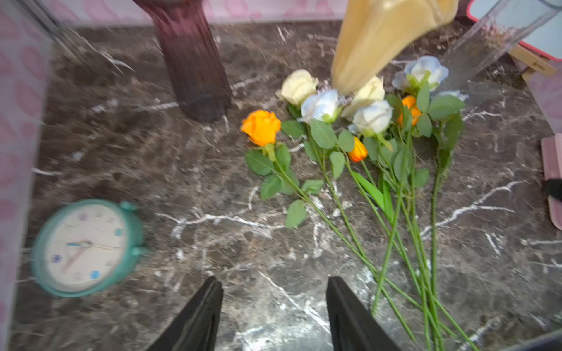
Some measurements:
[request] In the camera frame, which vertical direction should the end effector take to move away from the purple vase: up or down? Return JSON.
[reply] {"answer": "down"}
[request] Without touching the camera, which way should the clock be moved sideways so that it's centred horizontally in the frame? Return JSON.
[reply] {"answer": "right"}
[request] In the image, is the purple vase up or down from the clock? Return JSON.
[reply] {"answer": "up"}
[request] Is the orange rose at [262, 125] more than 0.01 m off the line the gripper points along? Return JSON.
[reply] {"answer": true}
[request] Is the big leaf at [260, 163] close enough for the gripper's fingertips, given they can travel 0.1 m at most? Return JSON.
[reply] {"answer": false}
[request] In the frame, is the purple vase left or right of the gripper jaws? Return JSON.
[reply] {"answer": "left"}
